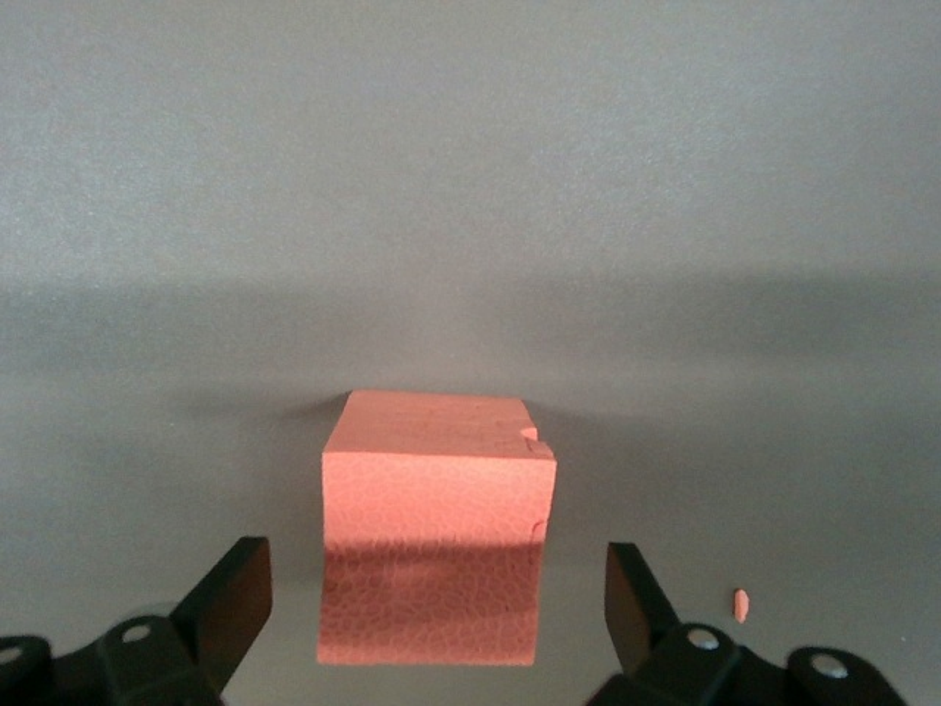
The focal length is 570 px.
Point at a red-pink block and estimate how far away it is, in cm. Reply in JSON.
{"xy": [438, 481], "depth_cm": 13.6}
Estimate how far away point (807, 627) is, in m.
0.225
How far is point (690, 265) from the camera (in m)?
0.195
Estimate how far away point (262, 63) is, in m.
0.174
